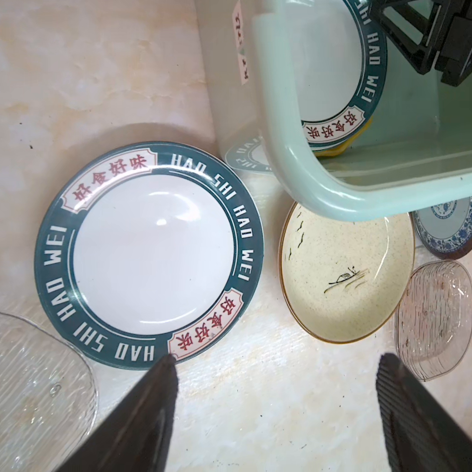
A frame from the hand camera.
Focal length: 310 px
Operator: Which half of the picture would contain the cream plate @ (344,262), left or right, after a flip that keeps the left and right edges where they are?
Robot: Right.
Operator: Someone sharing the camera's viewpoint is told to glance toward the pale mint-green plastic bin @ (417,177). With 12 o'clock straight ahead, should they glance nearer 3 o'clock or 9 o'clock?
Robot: 3 o'clock.
